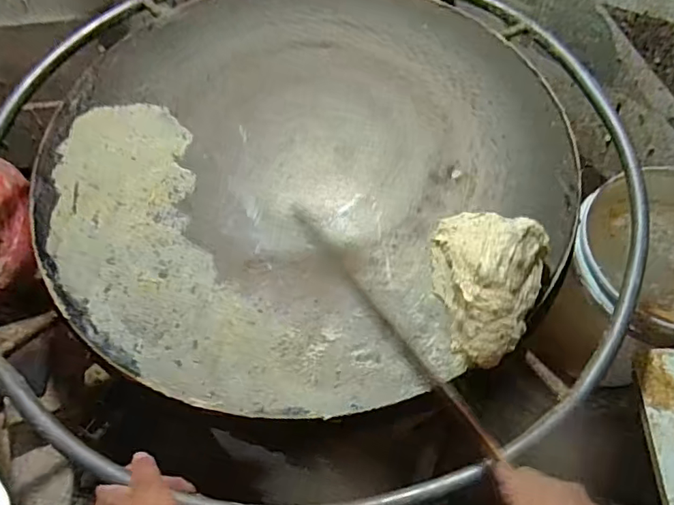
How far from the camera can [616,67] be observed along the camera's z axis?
0.908 metres

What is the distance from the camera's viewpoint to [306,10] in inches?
30.64

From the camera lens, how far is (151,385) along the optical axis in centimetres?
51.3

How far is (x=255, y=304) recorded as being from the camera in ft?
1.801

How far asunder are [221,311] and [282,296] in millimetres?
65

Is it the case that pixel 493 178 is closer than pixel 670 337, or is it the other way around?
pixel 493 178

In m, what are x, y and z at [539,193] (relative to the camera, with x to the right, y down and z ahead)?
(0.234, -0.067, 0.601)

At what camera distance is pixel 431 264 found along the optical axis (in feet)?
1.820

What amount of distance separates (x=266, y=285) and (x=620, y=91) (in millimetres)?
752

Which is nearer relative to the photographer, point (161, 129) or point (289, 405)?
point (289, 405)

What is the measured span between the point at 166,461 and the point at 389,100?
0.978 m

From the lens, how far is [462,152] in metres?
0.639

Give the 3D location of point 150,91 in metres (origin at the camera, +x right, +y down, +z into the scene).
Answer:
(-0.241, -0.207, 0.713)

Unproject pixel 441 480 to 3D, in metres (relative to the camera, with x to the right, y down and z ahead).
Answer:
(0.096, 0.211, 0.463)

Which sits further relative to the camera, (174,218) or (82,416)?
(82,416)

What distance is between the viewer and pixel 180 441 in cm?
122.3

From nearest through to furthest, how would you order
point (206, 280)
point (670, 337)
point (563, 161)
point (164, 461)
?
point (206, 280) < point (563, 161) < point (670, 337) < point (164, 461)

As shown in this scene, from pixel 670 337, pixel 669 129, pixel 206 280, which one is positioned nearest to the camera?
pixel 206 280

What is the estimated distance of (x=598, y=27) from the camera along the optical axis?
35.26 inches

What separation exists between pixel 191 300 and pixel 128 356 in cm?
8.3

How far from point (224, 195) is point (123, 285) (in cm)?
14.8

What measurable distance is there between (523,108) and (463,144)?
98 mm

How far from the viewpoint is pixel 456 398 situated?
1.523 feet
